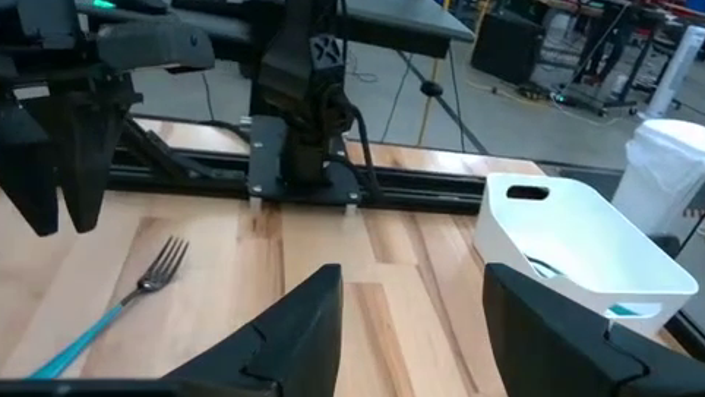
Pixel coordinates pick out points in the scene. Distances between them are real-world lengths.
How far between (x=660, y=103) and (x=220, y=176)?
467.5 cm

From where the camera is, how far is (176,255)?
1.435ft

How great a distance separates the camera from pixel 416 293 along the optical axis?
1.476 feet

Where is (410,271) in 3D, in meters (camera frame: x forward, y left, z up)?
(0.477, -0.059, -0.074)

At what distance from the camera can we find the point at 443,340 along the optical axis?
15.99 inches

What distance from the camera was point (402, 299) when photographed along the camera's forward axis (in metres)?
0.44

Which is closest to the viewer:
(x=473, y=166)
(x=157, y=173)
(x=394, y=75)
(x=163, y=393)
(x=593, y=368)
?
(x=163, y=393)

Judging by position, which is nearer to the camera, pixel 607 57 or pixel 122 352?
pixel 122 352

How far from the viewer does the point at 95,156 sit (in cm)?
25.4

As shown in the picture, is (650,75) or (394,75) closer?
(394,75)

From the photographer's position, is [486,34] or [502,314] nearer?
[502,314]

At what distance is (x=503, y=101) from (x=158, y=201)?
12.271 ft

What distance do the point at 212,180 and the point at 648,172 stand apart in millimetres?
2086

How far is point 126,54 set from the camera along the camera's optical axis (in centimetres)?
21.6

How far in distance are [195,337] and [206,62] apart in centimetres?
21.7

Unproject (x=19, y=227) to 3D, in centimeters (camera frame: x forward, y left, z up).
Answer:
(43.1, 29.5, -2.6)

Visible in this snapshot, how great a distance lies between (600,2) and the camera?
3.92m

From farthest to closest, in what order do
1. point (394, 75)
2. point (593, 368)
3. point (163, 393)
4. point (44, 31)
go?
point (394, 75) → point (44, 31) → point (593, 368) → point (163, 393)

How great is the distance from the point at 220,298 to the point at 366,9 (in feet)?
2.27

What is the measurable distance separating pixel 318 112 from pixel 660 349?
441 mm

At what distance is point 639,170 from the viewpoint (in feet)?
6.74

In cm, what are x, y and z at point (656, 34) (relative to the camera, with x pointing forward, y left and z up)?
(393.5, -261.6, 141.2)

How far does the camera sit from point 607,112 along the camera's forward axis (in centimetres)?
416.2
